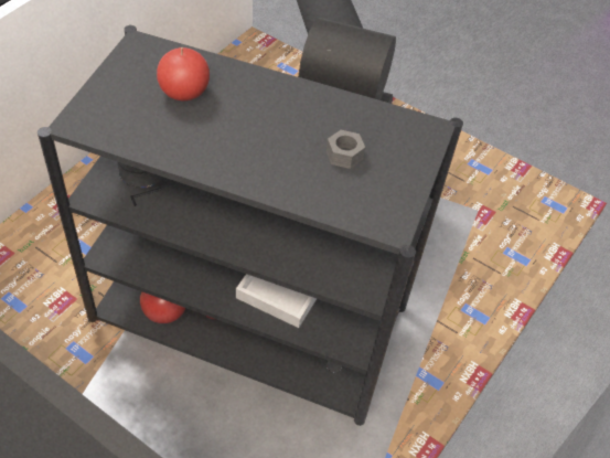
Q1. Looking at this photo, what's the depth of the surface at (243, 370) (inches)?
A1. approximately 47.1 inches

Q2. Is the nut at (345, 155) more distant from the camera than 10 inches? (Y/N)
A2. Y

Q3. By what amount is the surface at (404, 325) deeper than the surface at (289, 317) (inches)?
A3. approximately 7.7 inches

Q4. At what distance from the camera does the surface at (325, 89) appear (inches)?
A4. approximately 39.7 inches

Q5. Give the depth of the surface at (261, 183) relative to the camera. Answer in inches.
A5. approximately 35.4 inches

